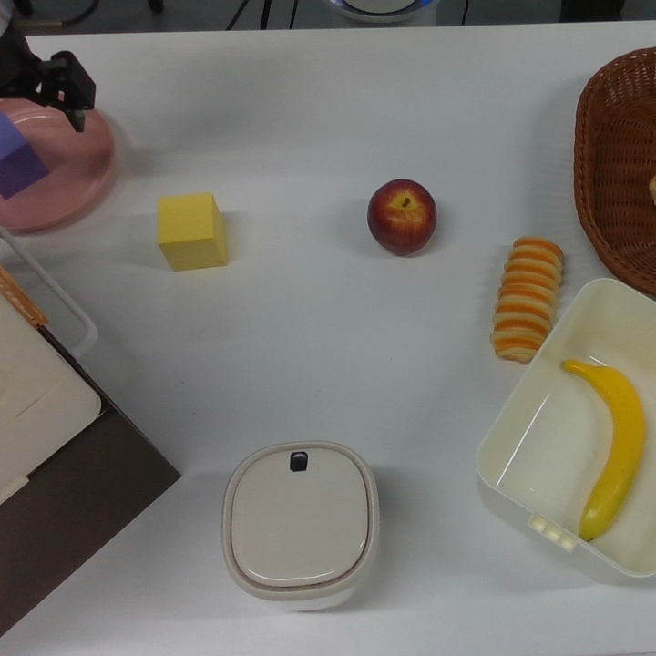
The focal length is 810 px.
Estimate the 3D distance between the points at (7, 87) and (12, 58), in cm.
4.6
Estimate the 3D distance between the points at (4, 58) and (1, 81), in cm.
2.4
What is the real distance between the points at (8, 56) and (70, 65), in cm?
6.0
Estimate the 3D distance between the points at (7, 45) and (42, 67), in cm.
5.1
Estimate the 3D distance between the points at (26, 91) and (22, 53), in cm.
4.5
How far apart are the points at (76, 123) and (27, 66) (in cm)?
9.3
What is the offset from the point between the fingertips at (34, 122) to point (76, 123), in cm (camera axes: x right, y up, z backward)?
5.1, -0.4, 1.3
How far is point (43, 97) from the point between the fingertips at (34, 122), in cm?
8.1
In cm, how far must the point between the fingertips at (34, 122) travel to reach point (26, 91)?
8.8
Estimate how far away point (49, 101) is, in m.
0.782
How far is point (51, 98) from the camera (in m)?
0.784
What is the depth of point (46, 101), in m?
0.781
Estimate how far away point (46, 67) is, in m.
0.754
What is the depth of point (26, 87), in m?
0.765
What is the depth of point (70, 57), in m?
0.760
